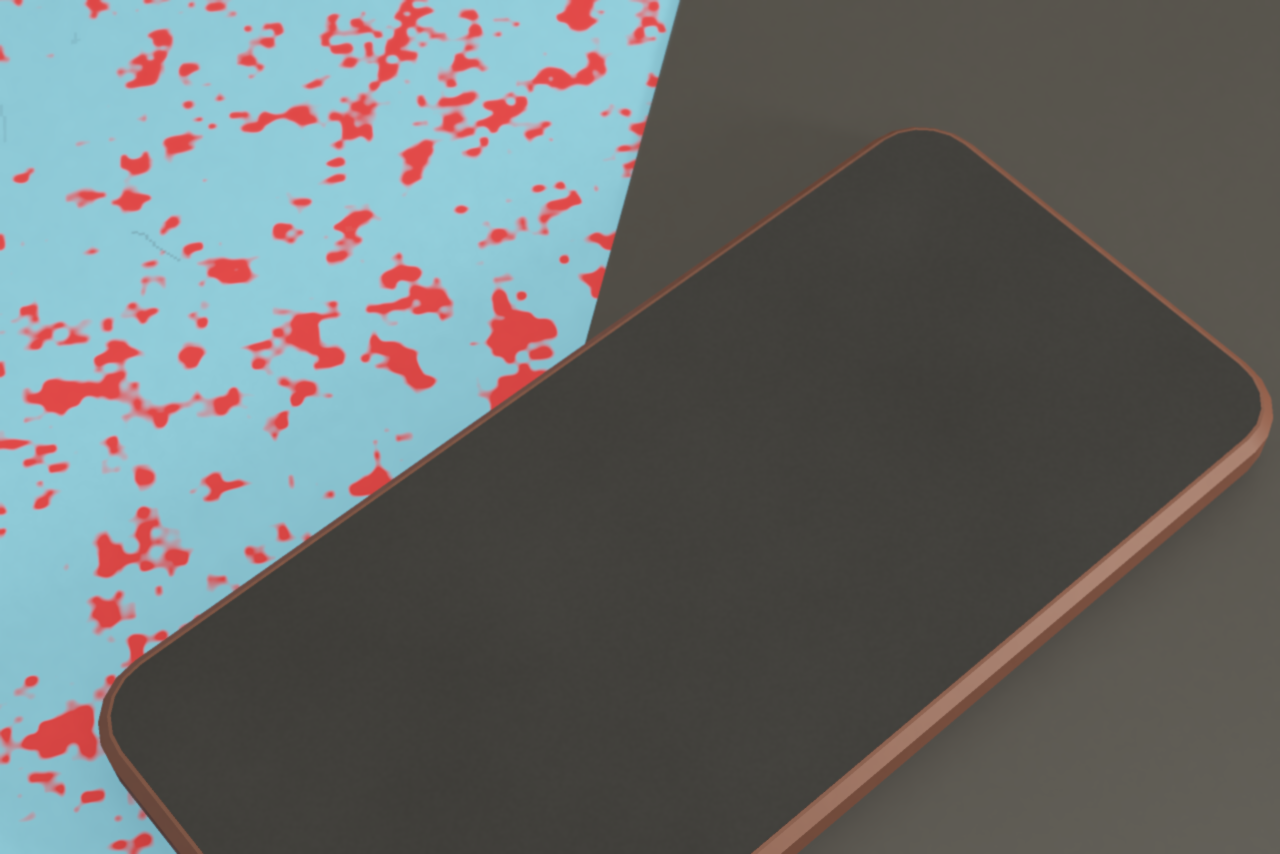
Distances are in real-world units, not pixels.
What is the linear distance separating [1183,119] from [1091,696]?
0.340 ft

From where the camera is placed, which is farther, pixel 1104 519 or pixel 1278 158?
pixel 1278 158

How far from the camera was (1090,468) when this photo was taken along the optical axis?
0.958 feet

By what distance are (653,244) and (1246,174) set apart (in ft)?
0.304

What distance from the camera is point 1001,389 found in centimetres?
29.9

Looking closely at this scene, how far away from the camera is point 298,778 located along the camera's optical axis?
0.882 feet

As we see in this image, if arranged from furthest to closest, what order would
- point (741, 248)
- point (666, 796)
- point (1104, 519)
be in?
point (741, 248)
point (1104, 519)
point (666, 796)

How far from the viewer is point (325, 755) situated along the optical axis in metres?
0.270

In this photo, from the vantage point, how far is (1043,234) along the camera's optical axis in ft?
1.031

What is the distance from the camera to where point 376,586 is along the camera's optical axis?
0.931 feet

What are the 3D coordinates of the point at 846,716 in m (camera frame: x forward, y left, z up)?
(0.272, -0.026, -0.037)

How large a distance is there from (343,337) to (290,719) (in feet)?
0.219

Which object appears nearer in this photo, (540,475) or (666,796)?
(666,796)

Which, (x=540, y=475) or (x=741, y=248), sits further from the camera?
(x=741, y=248)

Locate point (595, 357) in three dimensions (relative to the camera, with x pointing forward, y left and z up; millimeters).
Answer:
(303, 6, 10)

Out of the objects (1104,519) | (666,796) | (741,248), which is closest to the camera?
(666,796)

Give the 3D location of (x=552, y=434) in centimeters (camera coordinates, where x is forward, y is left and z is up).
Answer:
(29.6, 1.2, -0.1)

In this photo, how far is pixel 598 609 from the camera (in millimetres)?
281

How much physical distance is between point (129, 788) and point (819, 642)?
0.090 meters

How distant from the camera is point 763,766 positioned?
10.58 inches

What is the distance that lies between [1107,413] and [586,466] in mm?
73

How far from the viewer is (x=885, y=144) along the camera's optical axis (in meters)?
0.324

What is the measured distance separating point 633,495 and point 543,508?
0.49 inches
